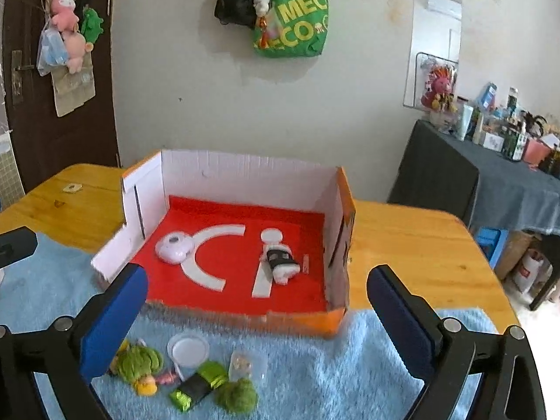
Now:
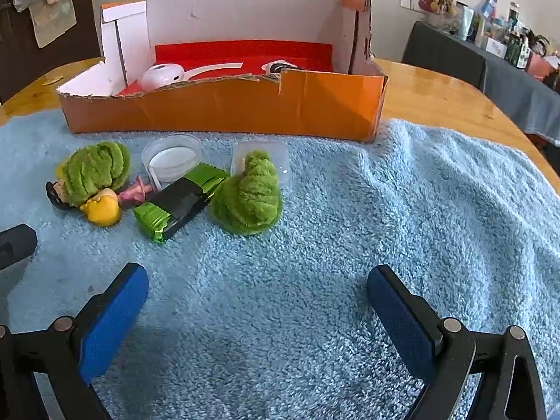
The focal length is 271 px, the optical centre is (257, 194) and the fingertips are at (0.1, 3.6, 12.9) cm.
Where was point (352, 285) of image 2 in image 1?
out of view
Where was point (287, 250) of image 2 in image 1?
out of view
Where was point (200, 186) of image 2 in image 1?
[209, 382]
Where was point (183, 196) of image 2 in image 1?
[198, 385]
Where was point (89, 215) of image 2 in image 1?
[137, 390]
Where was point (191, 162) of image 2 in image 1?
[201, 355]
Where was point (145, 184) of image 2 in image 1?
[171, 372]
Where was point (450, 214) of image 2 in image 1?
[373, 400]
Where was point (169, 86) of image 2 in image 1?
[186, 300]
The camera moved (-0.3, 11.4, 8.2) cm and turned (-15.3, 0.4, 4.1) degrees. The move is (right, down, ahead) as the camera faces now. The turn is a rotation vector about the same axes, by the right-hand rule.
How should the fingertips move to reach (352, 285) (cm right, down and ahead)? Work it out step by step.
Match in image 1: out of view, so can't triangulate
Depth ≈ 11.1 cm
Right of the camera ≈ 4.3 cm
Down from the camera ≈ 4.1 cm
Offset = (right, down, depth) − fingertips = (4.3, 4.1, 11.1) − (0.1, 3.6, 12.9) = (4.2, 0.5, -1.8) cm
Between the fingers? maybe
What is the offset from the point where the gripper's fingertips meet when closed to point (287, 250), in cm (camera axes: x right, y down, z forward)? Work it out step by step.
Match in image 1: out of view, so can't triangulate
Depth ≈ 12.5 cm
Right of the camera = (x − centre x) × depth ÷ focal length = (287 − 257) × 12.5 ÷ 271 = 1.4 cm
Down from the camera = (y − centre y) × depth ÷ focal length = (250 − 194) × 12.5 ÷ 271 = 2.6 cm
Offset = (right, down, depth) − fingertips = (1.4, 2.6, 12.5) − (0.1, 3.6, 12.9) = (1.3, -1.0, -0.4) cm
Between the fingers? maybe
